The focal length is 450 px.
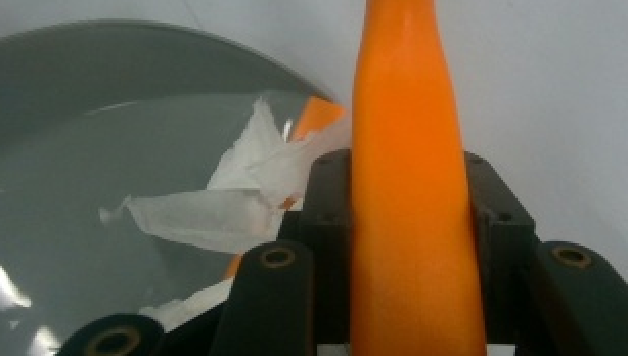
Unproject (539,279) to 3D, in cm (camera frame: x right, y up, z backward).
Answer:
(3.5, -1.6, -6.6)

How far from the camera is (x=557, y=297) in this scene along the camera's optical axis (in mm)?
59

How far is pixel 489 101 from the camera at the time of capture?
0.539 feet

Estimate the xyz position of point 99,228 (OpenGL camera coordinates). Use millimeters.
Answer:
(-82, -19, -180)

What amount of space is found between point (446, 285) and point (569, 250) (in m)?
0.02

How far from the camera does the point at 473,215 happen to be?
8.1 cm

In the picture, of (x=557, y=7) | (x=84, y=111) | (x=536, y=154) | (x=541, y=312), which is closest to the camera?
(x=541, y=312)

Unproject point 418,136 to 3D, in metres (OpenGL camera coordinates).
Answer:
(0.022, 0.009, -0.090)

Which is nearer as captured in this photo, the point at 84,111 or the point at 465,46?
the point at 465,46

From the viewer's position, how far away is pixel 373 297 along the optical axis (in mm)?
76

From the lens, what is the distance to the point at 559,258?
0.220 ft

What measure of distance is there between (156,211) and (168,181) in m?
0.01

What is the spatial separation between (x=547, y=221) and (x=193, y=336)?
0.12 m

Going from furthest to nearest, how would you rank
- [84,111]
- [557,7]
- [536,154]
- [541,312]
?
[84,111] → [557,7] → [536,154] → [541,312]

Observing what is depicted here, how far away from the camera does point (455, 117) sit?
0.09 metres

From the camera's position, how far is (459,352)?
7.0 centimetres

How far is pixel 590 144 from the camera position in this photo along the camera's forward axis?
0.15 meters

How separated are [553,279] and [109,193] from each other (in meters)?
0.17

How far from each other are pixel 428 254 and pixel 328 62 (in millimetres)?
129

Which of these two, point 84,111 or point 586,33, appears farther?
point 84,111

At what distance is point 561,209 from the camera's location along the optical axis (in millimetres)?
141

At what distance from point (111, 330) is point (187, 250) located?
0.11m

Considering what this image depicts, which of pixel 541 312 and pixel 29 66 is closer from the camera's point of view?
pixel 541 312
